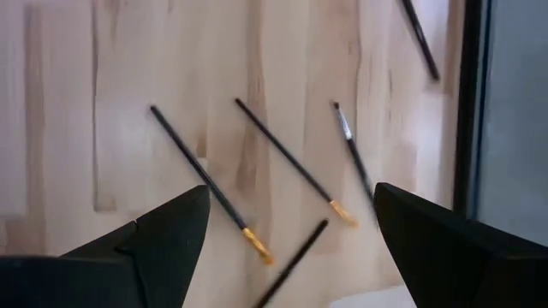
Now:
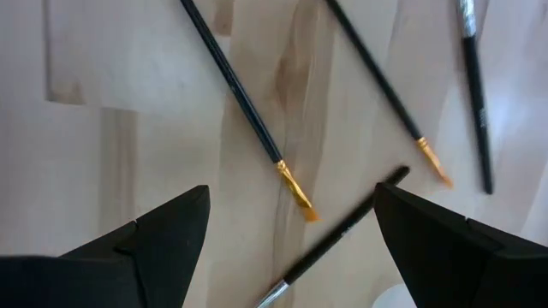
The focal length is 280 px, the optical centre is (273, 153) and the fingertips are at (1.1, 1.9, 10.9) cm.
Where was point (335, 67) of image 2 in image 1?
[271, 166]
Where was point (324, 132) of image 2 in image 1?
[270, 206]
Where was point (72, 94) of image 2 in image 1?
[110, 205]
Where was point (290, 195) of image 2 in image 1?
[254, 250]
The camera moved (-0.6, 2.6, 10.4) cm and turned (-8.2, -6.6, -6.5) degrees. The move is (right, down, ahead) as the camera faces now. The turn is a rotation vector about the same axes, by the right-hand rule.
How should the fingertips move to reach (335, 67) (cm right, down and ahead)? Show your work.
Same point in image 1: (271, 166)
Lens distortion: small
With the camera's turn undone = (271, 166) rotated by (8.2, 6.6, 6.5) degrees = (304, 127)
Shift in y = 127 - 67 = 60 px
Pixels from centre = 127 - 153 = -26 px
Depth = (focal length * move down - pixels from centre * move ahead) / shift = (280 * 2.6 - (-26) * 10.4) / 60 = (728 - (-270.4)) / 60 = 998.4 / 60 = 16.6 cm
Right of the camera = (x - centre x) * depth / focal length = (335 - 273) * 16.6 / 280 = 3.7 cm
Down from the camera = (y - centre y) * depth / focal length = (67 - 153) * 16.6 / 280 = -5.1 cm
Offset = (right, down, depth) - fingertips = (3.7, -5.1, 16.6) - (1.1, 1.9, 10.9) = (2.6, -7.0, 5.7) cm
Would the fingertips close on that exact spot? no
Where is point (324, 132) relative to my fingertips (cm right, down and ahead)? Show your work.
Same point in image 1: (270, 206)
Lens distortion: small
With the camera's turn undone = (270, 206) rotated by (8.2, 6.6, 6.5) degrees = (298, 167)
Shift in y = 167 - 132 = 35 px
Pixels from centre = 167 - 153 = 14 px
Depth = (focal length * move down - pixels from centre * move ahead) / shift = (280 * 2.6 - 14 * 10.4) / 35 = (728 - 145.6) / 35 = 582.4 / 35 = 16.6 cm
Right of the camera = (x - centre x) * depth / focal length = (324 - 273) * 16.6 / 280 = 3.0 cm
Down from the camera = (y - centre y) * depth / focal length = (132 - 153) * 16.6 / 280 = -1.2 cm
Offset = (right, down, depth) - fingertips = (3.0, -1.2, 16.6) - (1.1, 1.9, 10.9) = (1.9, -3.1, 5.7) cm
Would the fingertips close on that exact spot? no
